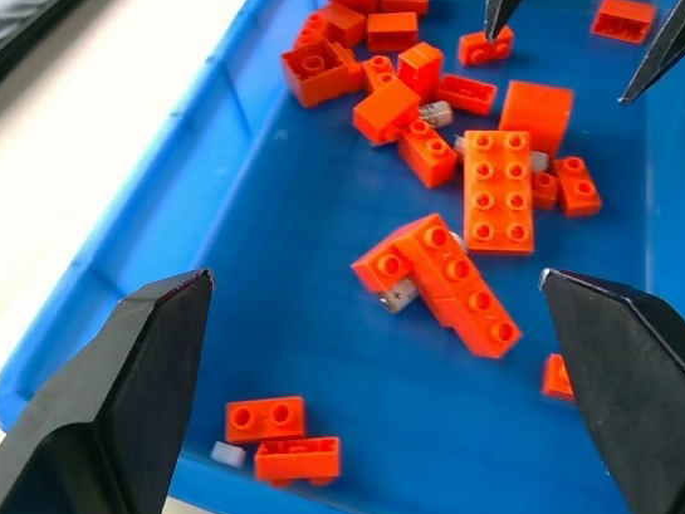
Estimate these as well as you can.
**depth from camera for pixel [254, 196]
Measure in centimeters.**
About 25 centimeters.

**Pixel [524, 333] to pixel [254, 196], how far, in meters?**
About 0.14 meters.

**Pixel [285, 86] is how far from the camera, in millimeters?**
About 280 millimeters.

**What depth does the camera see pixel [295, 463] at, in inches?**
About 7 inches.

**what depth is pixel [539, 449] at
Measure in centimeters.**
About 18 centimeters.

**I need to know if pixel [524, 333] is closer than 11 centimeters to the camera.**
No.

